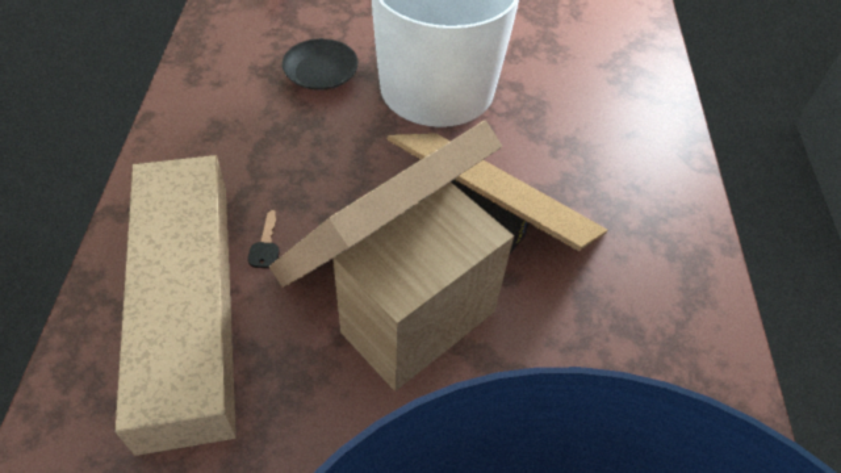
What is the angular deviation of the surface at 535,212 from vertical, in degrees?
About 55°
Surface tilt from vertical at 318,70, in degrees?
About 90°
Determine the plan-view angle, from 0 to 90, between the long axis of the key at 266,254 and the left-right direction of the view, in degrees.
About 87°
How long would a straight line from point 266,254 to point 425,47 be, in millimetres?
About 201 mm
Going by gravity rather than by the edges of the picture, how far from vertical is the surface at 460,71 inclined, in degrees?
About 4°
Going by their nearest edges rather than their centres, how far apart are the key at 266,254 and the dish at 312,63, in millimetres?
About 136 mm
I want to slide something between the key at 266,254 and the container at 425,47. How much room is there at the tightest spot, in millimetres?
About 149 mm
